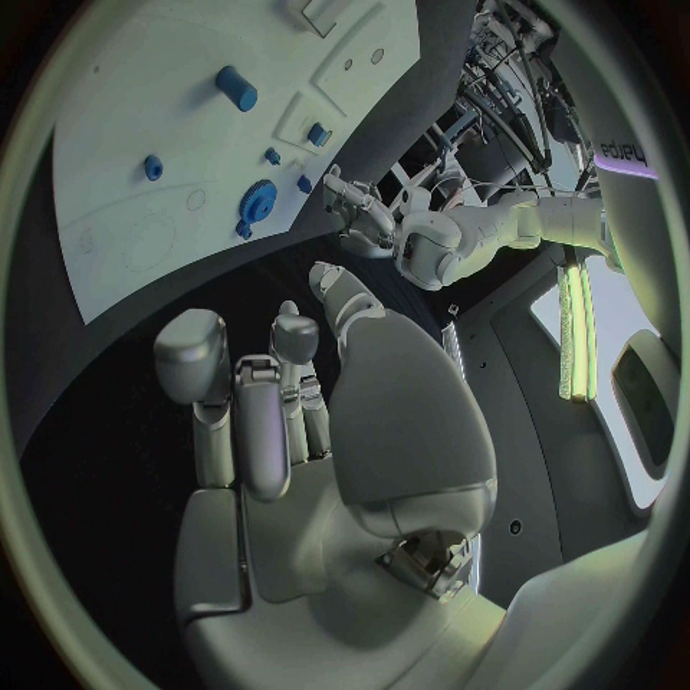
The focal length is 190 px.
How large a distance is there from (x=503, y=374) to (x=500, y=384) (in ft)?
0.315

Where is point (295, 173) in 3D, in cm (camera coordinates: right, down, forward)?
(-7.0, -21.7, 25.7)

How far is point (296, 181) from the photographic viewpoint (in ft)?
0.919

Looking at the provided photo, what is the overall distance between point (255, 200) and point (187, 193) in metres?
0.101

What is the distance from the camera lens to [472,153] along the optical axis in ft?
3.072

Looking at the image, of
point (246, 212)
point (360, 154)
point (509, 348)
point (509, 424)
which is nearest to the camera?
point (246, 212)

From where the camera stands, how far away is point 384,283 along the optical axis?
1861 millimetres

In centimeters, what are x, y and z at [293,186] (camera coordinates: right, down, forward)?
(-7.7, -21.6, 28.4)

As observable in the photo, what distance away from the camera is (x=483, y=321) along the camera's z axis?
2063mm

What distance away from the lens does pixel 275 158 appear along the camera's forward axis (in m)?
0.184

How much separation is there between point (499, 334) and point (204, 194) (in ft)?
8.103

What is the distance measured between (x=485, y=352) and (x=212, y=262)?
2.330 metres

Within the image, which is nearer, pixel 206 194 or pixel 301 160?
pixel 206 194

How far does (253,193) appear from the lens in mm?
209

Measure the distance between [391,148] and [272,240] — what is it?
0.404 metres

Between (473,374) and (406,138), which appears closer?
(406,138)

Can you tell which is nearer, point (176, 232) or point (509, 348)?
point (176, 232)

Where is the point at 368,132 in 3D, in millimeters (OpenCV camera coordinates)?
(59, -344, 302)

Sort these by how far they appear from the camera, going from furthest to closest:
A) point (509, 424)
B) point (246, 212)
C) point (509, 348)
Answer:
point (509, 348) → point (509, 424) → point (246, 212)

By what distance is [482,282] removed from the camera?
7.471 ft

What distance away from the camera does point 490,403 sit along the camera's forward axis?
4.481ft

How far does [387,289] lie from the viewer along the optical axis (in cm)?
185.5

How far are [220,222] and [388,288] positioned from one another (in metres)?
1.844
